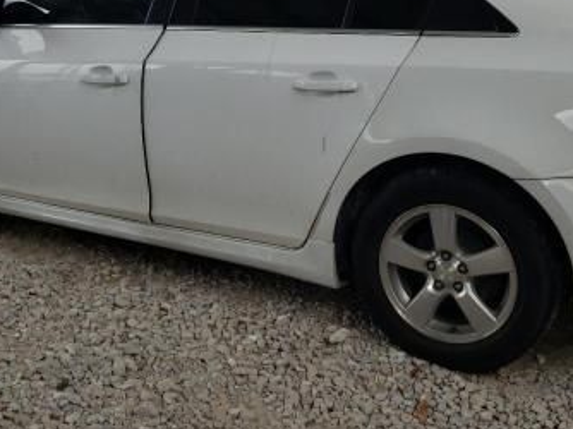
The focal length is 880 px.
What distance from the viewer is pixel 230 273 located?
12.7ft

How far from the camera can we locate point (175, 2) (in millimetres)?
3389

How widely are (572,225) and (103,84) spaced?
1.86m

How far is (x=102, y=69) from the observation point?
3.46 meters

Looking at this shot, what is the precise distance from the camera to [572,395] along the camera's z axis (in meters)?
2.92

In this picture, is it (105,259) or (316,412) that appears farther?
(105,259)

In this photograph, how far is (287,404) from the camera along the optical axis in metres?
2.89

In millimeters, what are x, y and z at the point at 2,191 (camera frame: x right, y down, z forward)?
(-1290, -107, 4005)

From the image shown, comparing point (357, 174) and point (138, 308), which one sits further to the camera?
point (138, 308)

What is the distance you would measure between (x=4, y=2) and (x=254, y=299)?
172cm

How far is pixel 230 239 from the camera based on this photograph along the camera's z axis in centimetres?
338

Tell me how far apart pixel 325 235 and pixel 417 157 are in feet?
1.52

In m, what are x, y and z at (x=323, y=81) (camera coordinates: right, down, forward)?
(0.13, -0.46, 2.99)

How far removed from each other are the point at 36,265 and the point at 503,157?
7.35 feet

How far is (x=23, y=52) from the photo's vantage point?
3.72 meters

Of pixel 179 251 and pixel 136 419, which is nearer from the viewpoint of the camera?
pixel 136 419

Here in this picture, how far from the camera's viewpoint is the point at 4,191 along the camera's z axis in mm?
3997

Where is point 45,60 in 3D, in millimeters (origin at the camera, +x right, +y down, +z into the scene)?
(-1010, -643, 3645)

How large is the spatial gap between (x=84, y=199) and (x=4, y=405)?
108cm

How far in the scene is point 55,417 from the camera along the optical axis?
9.23 feet

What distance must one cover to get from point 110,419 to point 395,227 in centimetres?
110
